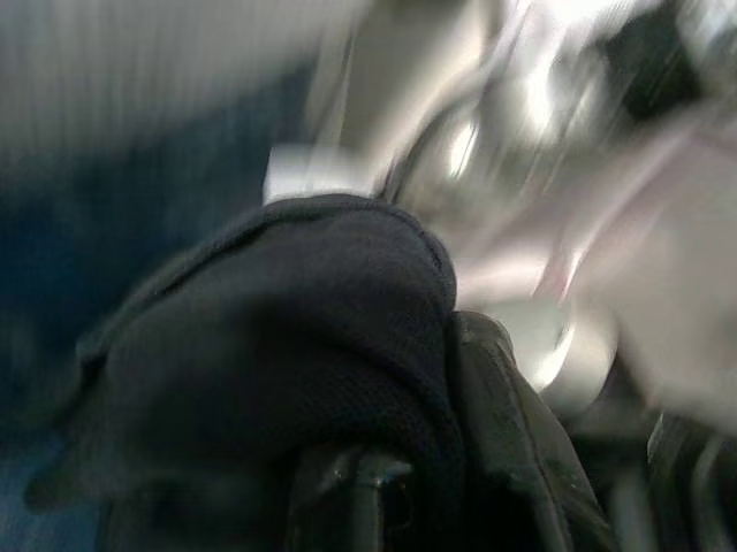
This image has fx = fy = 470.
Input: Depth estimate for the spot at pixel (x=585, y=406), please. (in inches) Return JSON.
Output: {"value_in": 11.9}
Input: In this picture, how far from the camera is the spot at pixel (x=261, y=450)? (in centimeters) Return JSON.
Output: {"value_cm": 6.3}
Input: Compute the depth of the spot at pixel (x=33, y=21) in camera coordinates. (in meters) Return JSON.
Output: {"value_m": 0.129}
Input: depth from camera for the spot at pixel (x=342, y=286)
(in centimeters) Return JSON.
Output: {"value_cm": 7.0}
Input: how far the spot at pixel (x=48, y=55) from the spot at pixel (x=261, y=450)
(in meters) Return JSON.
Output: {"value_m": 0.143}
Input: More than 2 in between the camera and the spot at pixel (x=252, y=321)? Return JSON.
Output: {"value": true}
